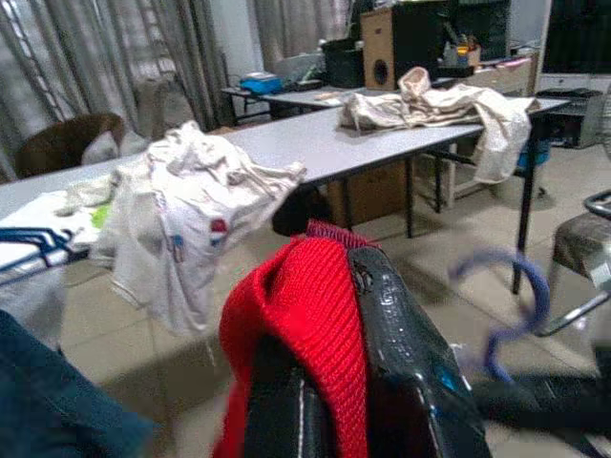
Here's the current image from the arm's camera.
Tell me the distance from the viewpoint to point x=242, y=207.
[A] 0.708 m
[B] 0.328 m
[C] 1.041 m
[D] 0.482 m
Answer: [A] 0.708 m
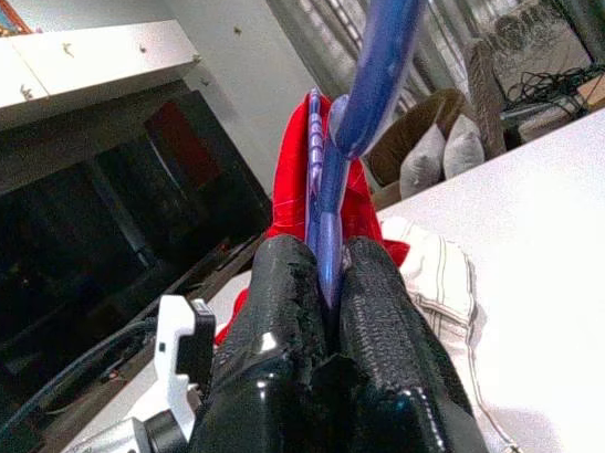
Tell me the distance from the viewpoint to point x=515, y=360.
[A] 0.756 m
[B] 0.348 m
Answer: [B] 0.348 m
